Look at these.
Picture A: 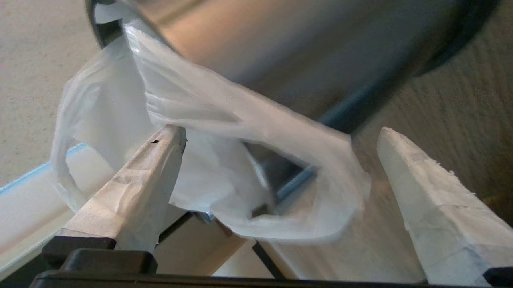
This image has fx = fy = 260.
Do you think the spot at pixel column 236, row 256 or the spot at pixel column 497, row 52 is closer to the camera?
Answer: the spot at pixel column 497, row 52
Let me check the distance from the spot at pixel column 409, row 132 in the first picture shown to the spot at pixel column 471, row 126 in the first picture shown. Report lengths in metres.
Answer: about 0.09 m
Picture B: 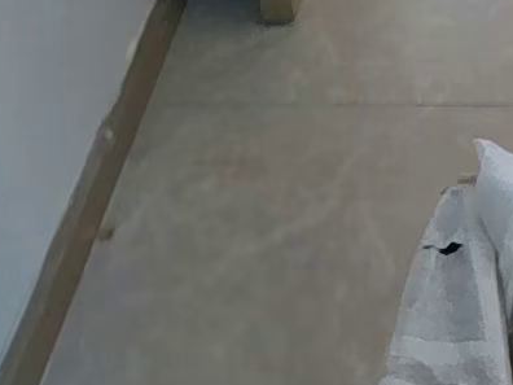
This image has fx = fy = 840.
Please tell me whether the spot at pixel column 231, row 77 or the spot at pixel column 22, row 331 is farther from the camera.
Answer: the spot at pixel column 231, row 77
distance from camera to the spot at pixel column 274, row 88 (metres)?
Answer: about 1.34 m
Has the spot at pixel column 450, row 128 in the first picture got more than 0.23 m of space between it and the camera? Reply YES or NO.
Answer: YES
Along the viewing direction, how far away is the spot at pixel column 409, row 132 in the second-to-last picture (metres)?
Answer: about 0.42 m
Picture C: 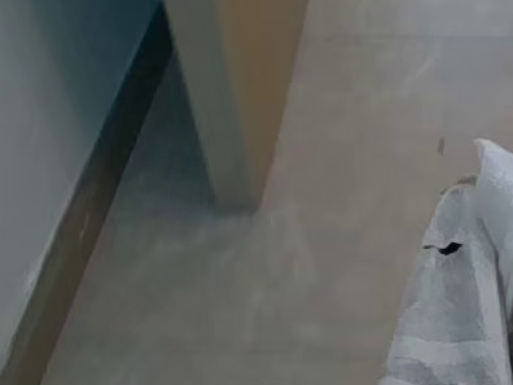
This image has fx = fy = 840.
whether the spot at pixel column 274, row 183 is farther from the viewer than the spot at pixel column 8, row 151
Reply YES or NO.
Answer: YES
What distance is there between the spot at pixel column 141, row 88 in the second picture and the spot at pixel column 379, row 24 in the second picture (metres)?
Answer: about 0.41 m
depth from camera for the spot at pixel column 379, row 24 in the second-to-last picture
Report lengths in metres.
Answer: about 1.44 m
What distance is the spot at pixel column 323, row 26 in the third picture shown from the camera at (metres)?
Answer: about 1.42 m
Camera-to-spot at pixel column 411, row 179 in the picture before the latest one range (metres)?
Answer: about 1.15 m
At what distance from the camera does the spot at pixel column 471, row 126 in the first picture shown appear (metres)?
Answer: about 0.35 m
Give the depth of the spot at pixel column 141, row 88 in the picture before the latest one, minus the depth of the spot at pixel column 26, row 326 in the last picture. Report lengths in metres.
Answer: 0.36 m
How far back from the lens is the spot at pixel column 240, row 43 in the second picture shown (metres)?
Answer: about 1.45 m
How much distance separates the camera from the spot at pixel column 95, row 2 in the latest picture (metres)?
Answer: about 1.18 m
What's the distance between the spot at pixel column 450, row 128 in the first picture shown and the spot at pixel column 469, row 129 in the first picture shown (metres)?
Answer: about 0.02 m
